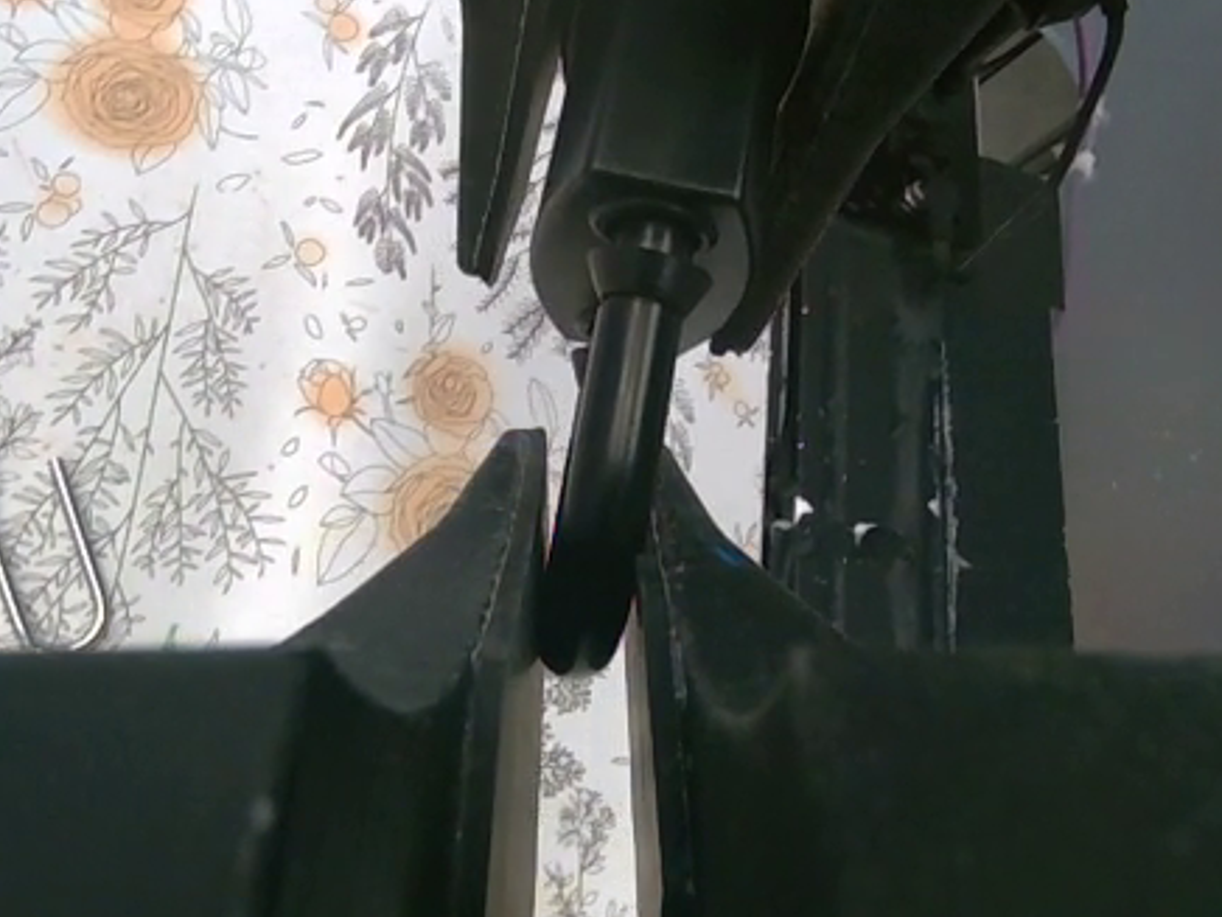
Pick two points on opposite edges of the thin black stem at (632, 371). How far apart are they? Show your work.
True span ≈ 4.6 cm
Edge pixels: (588, 667), (657, 210)
Span in pixels = √((657 - 588)² + (667 - 210)²) = 462 px
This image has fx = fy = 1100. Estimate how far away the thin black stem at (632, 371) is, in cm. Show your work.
Depth = focal length · true span / span in pixels = 1100 · 4.6 / 462 = 11.0 cm
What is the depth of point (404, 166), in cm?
38.0
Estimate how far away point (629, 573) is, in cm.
10.7
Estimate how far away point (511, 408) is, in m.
0.362
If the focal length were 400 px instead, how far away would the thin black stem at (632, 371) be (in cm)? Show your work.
Depth = focal length · true span / span in pixels = 400 · 4.6 / 462 = 4.0 cm
